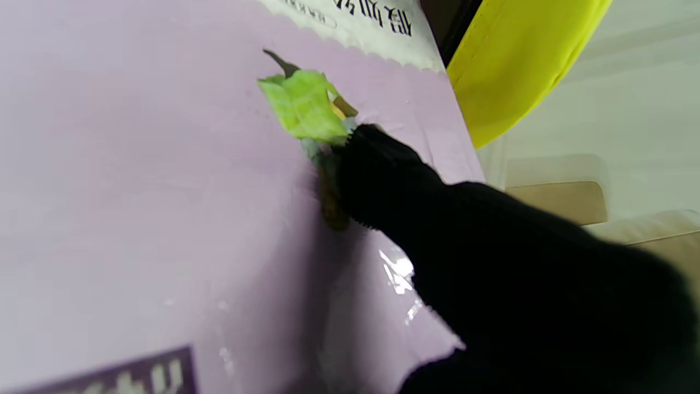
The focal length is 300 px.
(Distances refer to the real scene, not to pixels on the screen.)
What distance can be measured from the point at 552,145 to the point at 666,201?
15.7 centimetres

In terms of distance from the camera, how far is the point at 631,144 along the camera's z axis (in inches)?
16.29

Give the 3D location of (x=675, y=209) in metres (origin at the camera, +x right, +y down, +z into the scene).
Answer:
(0.409, 0.015, 0.355)

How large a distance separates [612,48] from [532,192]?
294 millimetres

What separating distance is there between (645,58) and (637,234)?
11.67 inches

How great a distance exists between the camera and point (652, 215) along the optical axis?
36.6 centimetres

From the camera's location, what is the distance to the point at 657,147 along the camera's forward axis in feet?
1.291

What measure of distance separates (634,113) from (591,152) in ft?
0.262

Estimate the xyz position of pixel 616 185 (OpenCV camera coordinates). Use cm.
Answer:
(38.0, -1.6, 40.4)

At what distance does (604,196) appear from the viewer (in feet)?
1.329

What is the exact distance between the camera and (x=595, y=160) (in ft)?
1.415

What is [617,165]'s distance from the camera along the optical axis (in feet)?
1.351

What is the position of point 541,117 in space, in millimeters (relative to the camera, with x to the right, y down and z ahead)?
(348, -135, 510)

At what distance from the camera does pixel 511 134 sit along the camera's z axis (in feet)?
1.726

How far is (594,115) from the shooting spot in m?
0.461

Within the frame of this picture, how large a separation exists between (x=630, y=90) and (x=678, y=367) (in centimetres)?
59.7

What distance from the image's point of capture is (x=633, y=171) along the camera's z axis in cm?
39.8
